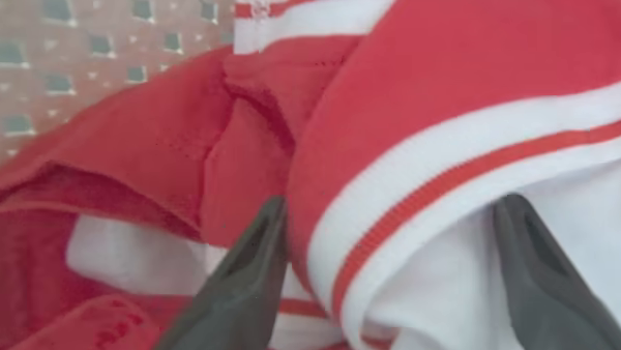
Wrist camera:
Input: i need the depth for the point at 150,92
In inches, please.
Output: Approximately 5.7in.
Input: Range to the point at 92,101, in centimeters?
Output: Somewhere near 14.4cm.
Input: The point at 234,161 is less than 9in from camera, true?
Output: yes
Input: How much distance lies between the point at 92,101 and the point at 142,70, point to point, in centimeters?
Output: It's about 1.6cm.
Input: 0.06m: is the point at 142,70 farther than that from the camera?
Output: yes
